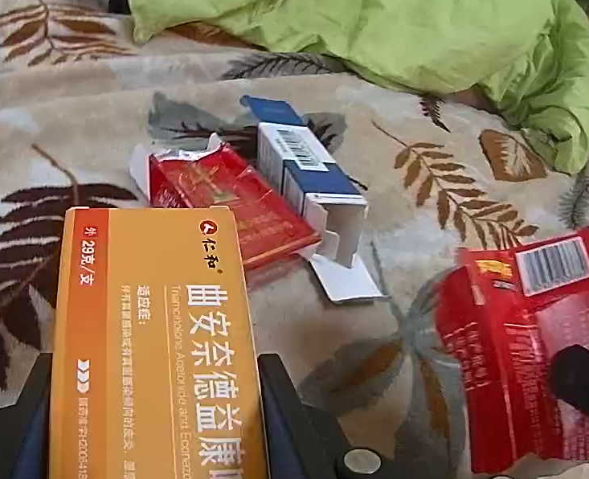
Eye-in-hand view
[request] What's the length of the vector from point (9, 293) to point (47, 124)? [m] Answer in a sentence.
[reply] I get 0.118 m.
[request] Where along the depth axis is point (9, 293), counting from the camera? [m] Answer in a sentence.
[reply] Point (9, 293) sits about 0.161 m away.
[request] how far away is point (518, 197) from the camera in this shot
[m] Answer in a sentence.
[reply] It's roughly 0.435 m from the lens.
